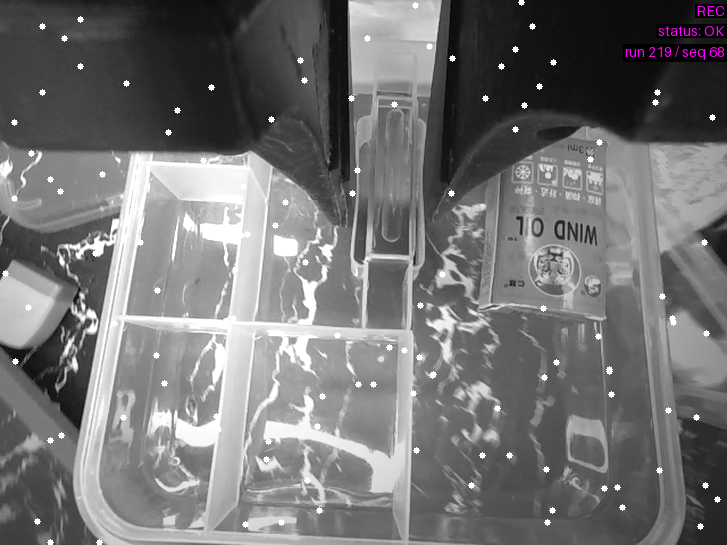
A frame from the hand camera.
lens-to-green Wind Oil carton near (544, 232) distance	131 millimeters.
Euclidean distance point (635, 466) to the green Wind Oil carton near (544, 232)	77 millimeters.
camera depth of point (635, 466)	134 millimeters.
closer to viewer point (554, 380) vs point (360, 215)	Point (360, 215).
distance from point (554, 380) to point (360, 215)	227 millimeters.
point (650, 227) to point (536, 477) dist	227 millimeters.
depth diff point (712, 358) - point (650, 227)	172 millimeters.
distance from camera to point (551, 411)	302 millimeters.
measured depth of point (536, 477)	296 millimeters.
